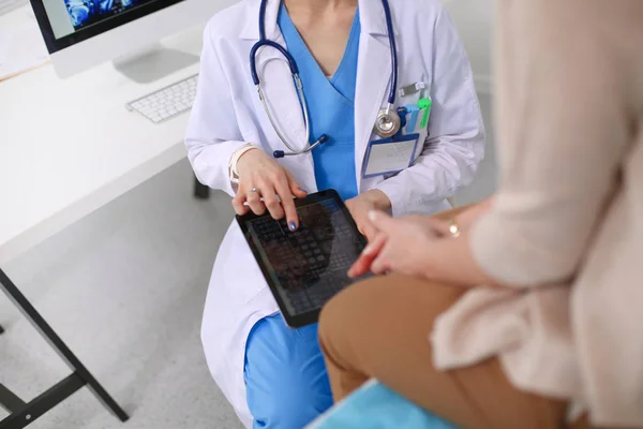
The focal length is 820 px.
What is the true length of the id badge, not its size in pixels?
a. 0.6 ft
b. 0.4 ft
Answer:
b
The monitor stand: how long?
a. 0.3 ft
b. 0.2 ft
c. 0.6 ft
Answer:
c
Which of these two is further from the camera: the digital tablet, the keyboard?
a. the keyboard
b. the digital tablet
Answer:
a
